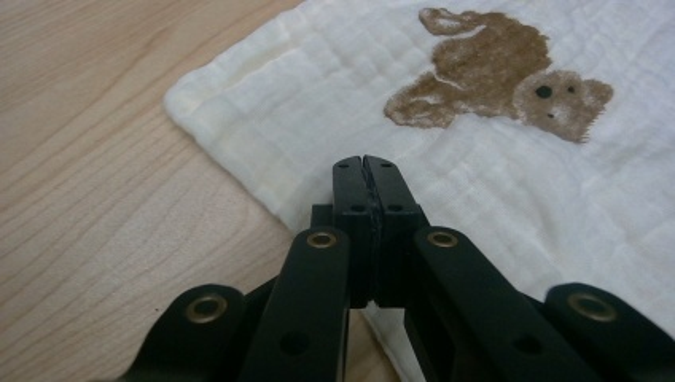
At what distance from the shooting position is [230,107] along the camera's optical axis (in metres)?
0.122

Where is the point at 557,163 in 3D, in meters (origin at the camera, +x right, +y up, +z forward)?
(0.078, 0.010, 0.121)

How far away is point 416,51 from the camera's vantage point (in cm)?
13.3

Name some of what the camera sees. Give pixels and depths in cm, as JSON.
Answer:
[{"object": "cloth", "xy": [508, 183], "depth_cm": 11.8}]

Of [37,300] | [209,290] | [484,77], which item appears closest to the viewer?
[209,290]

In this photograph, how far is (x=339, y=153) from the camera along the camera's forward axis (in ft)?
0.389

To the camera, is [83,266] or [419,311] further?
[83,266]

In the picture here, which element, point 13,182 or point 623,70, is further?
point 623,70

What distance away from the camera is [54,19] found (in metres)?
0.131

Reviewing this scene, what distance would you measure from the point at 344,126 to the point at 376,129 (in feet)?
0.037

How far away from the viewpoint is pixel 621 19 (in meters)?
0.144

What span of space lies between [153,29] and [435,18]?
0.363 feet

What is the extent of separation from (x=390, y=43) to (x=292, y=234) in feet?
0.273

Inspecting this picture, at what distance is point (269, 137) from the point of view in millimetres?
119

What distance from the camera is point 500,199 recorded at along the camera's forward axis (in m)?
0.116

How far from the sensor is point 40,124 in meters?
0.117

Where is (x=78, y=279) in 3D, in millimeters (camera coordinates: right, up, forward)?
(-77, -26, 102)

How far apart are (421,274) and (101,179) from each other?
105mm
